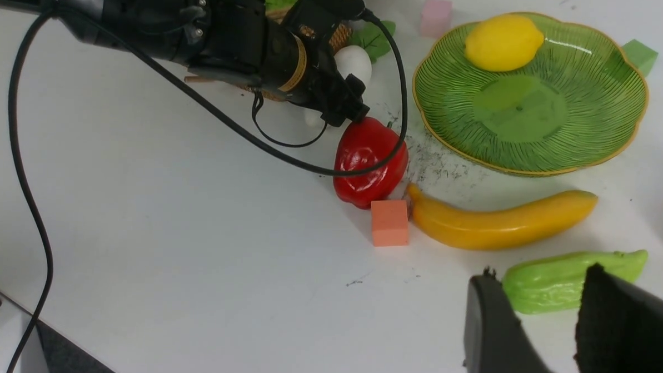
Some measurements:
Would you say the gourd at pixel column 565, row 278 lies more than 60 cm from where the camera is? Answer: no
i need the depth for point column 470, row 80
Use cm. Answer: 62.6 cm
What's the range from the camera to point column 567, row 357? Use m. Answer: 0.429 m
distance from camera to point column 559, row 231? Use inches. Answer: 19.1 in
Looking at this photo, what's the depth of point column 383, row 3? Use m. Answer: 0.748 m
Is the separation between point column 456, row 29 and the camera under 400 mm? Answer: no
